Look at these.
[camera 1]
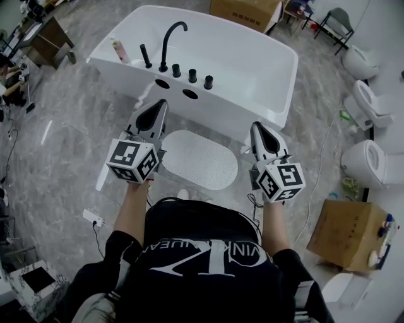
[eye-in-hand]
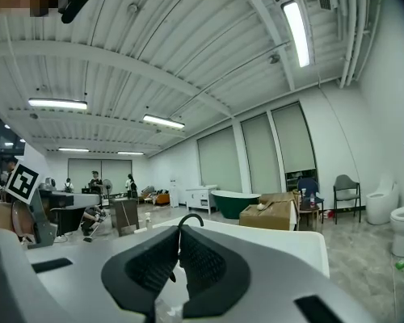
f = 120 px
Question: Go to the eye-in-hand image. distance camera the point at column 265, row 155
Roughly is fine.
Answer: Estimated at 3.1 m.

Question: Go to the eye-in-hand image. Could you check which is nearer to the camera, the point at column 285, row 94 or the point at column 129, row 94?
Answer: Going with the point at column 129, row 94.

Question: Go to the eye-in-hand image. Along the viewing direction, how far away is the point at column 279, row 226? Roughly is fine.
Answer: It's 1.4 m away.

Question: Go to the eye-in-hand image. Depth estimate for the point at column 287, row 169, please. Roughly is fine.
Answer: Looks like 2.7 m.

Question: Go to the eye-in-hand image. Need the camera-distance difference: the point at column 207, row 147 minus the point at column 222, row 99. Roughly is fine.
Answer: By about 1.4 m.

